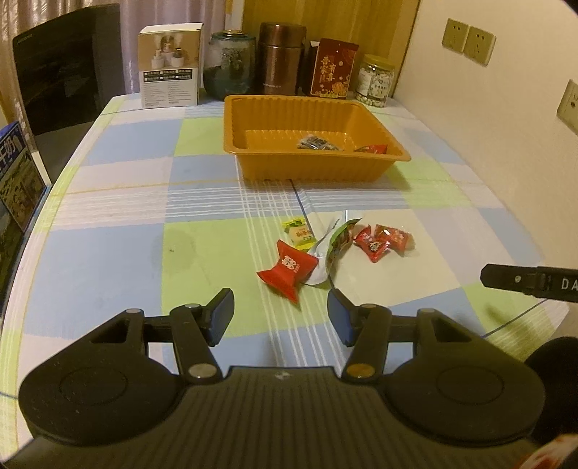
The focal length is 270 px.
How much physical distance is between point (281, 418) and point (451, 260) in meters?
0.362

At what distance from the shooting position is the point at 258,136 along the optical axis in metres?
0.474

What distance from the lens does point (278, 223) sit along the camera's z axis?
33.3 centimetres

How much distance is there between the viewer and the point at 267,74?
1.847ft

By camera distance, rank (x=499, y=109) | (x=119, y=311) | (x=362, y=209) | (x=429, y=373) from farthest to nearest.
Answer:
(x=499, y=109)
(x=362, y=209)
(x=119, y=311)
(x=429, y=373)

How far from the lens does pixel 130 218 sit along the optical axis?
11.85 inches

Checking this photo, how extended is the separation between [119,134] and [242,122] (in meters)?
0.245

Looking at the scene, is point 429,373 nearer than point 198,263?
Yes

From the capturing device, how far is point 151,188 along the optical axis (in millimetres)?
343

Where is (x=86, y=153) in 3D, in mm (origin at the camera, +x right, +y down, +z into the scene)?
(-355, -136, 382)

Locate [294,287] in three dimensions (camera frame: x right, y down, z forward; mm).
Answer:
(13, 60, 265)

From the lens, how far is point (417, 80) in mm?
643

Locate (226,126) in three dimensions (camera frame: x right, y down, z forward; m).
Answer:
(-0.079, -0.144, 0.360)

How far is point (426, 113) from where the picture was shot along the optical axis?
64.6 centimetres

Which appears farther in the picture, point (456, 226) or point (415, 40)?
point (415, 40)

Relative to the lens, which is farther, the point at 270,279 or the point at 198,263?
the point at 198,263

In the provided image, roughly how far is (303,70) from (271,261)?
0.561 metres

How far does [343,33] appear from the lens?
586 mm

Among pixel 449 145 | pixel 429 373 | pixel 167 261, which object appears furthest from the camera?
pixel 449 145

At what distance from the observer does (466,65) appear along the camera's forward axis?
46.0cm

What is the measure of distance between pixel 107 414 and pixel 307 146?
43.6 cm

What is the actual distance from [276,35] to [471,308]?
0.631m

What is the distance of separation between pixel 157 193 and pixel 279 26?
456mm
